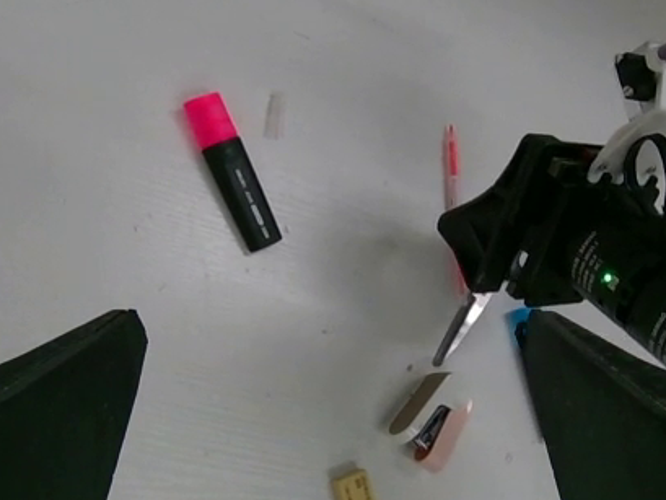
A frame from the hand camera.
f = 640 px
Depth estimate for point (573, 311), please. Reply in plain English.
In camera coordinates, point (573, 311) has a depth of 53.2 centimetres.
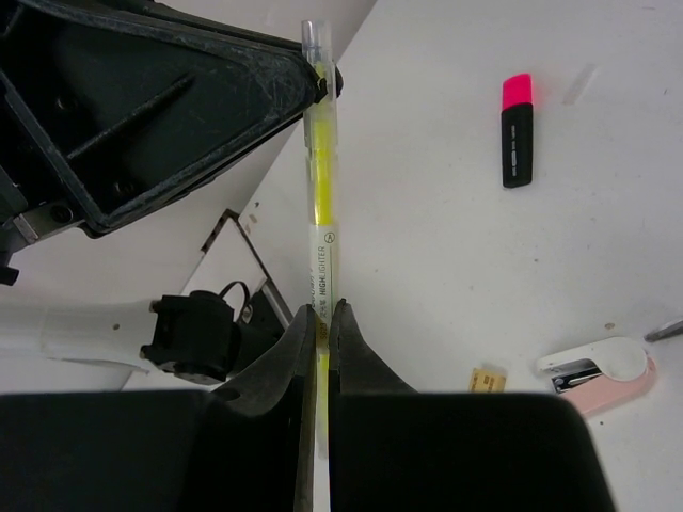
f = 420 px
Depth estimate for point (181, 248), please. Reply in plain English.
In camera coordinates, point (181, 248) has a depth of 74.1 centimetres.
